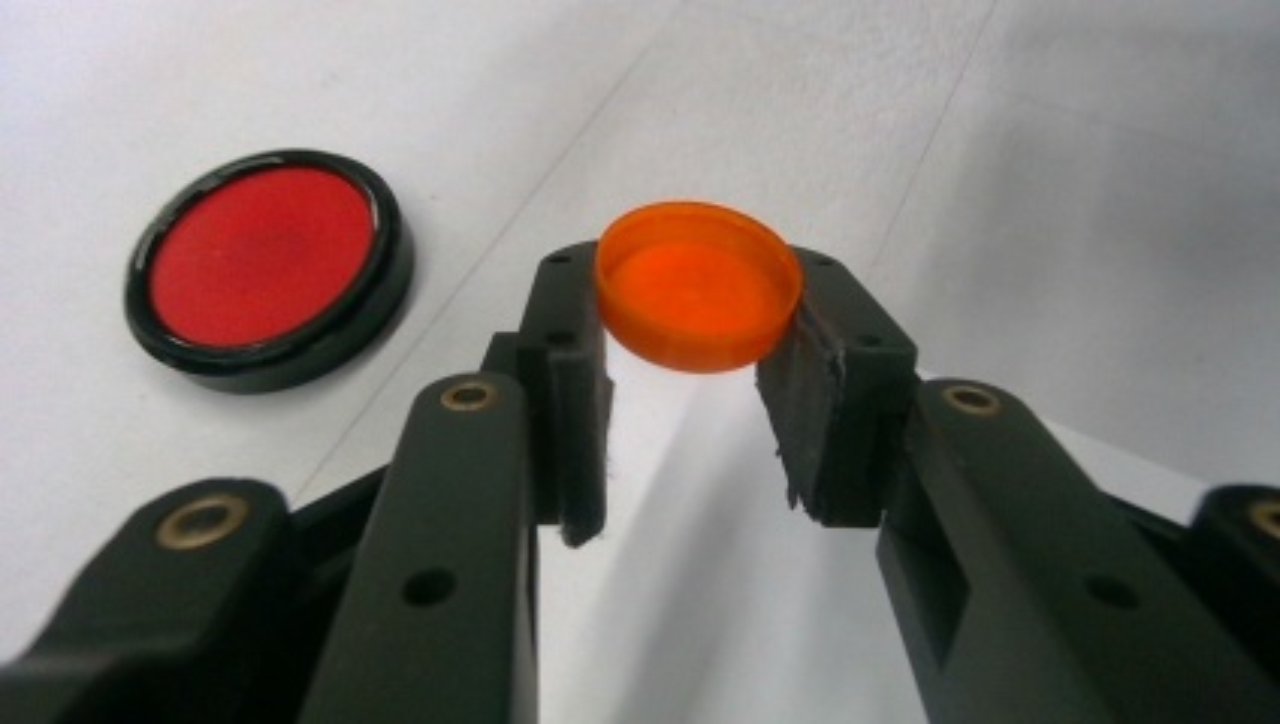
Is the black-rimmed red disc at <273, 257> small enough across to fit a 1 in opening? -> No
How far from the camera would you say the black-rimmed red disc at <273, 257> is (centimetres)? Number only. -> 16.3
